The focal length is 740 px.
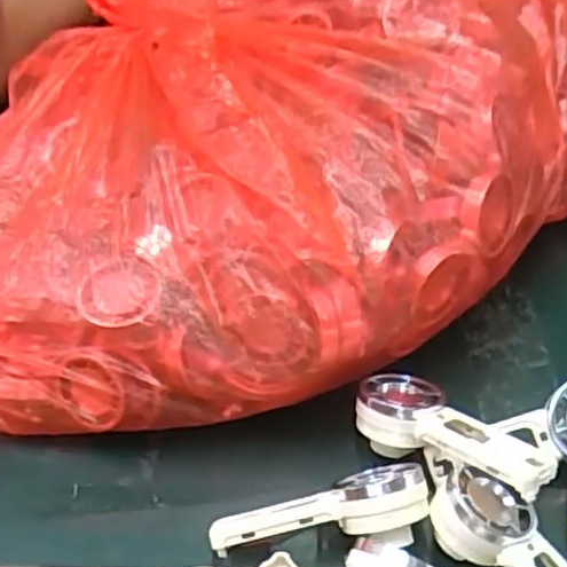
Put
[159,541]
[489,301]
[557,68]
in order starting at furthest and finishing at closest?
[557,68] → [489,301] → [159,541]

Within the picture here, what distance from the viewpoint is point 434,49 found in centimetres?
37.5

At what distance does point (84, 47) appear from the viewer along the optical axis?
1.447 feet

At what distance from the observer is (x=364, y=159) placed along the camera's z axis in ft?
1.13

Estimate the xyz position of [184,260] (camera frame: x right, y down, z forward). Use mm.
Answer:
(-45, -10, 344)

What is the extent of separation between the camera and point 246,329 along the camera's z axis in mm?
336

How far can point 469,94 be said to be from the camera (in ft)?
1.18

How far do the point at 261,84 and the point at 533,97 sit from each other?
0.14 m

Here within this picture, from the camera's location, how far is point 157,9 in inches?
15.30

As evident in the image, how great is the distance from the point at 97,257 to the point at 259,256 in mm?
75

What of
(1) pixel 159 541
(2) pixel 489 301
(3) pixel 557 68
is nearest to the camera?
(1) pixel 159 541

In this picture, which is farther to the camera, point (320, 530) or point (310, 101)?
point (310, 101)

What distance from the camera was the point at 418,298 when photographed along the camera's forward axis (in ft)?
1.13

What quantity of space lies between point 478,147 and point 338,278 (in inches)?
3.68

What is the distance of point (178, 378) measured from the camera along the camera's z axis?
1.102ft

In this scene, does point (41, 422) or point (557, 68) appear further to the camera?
point (557, 68)

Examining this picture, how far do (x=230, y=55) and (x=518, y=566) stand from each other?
29.4cm

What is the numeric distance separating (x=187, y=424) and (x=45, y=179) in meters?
0.16

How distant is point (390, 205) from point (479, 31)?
0.11 metres

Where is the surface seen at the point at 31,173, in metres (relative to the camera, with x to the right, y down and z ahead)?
(-0.136, -0.058, 0.408)

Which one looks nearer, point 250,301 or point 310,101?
point 250,301

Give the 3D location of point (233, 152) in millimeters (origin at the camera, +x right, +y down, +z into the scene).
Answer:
(-23, -57, 341)

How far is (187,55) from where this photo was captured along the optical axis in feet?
1.19
